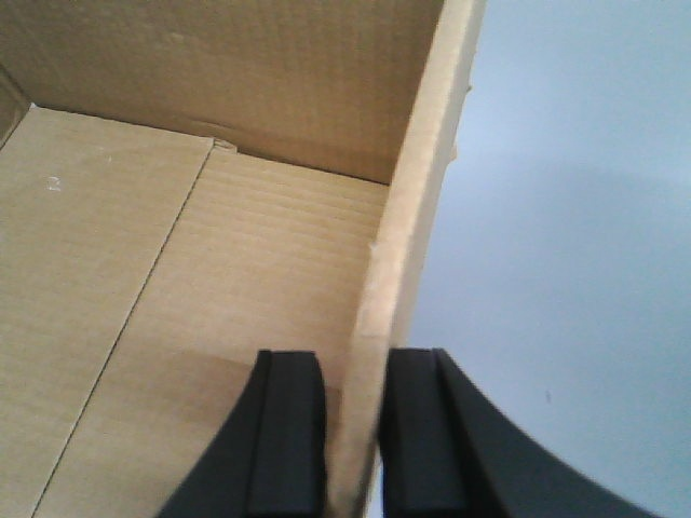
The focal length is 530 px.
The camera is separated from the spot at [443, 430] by 8.7 centimeters.
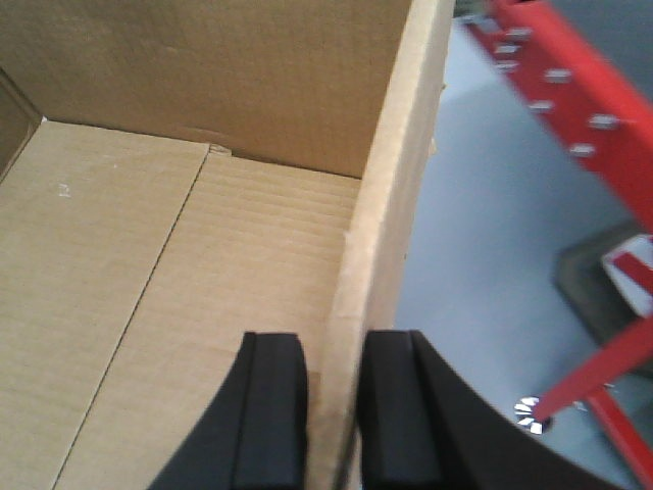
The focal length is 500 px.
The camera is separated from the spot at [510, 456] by 6.7 centimeters.
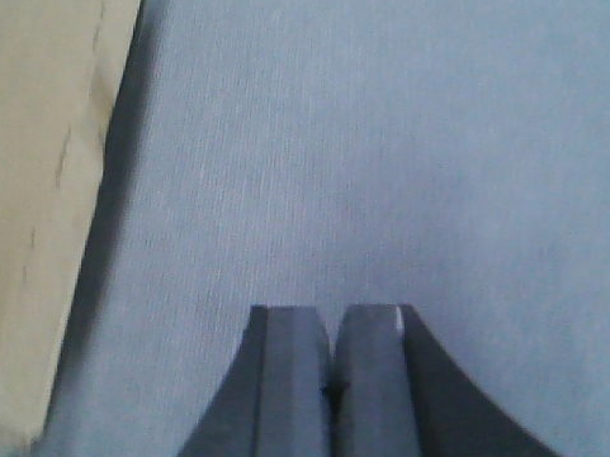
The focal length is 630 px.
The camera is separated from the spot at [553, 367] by 32.0 centimeters.
